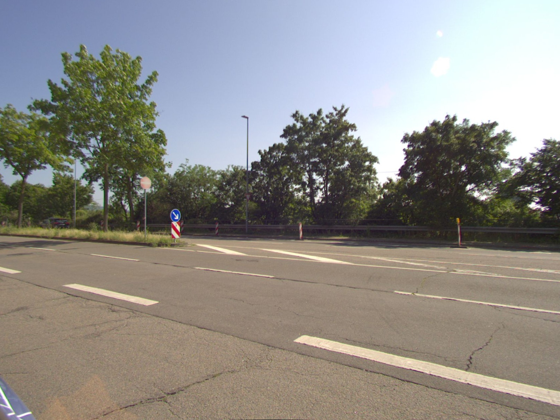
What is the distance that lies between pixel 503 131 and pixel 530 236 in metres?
6.47

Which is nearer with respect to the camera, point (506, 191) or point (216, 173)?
point (506, 191)

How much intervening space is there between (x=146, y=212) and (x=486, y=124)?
3800 cm

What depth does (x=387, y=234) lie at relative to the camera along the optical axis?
78.7ft

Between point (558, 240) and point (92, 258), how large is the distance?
22.4m

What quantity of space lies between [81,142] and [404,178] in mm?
20527

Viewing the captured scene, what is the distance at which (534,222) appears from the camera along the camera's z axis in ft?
66.0

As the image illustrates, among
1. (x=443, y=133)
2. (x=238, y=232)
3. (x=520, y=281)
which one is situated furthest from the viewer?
(x=238, y=232)

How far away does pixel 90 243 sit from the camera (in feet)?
58.7

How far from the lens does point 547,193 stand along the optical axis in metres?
21.0

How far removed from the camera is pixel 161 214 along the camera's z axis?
134 feet

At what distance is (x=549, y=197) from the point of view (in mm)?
20582

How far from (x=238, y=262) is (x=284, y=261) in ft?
4.52

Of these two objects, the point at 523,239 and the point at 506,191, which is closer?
the point at 523,239

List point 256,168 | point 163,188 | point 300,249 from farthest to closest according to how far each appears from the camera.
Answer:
point 163,188 → point 256,168 → point 300,249

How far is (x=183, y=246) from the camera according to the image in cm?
1570

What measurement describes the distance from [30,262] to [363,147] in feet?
80.8

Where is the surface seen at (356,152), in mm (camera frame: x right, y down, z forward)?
(6275, -4622, 28749)

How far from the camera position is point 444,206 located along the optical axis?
22515 mm

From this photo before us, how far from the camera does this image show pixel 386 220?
990 inches

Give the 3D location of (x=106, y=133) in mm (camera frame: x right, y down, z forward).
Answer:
(-9462, -4031, 18857)

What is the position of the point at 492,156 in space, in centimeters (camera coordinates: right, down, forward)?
(1281, -312, 2126)

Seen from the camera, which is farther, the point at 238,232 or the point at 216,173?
the point at 216,173
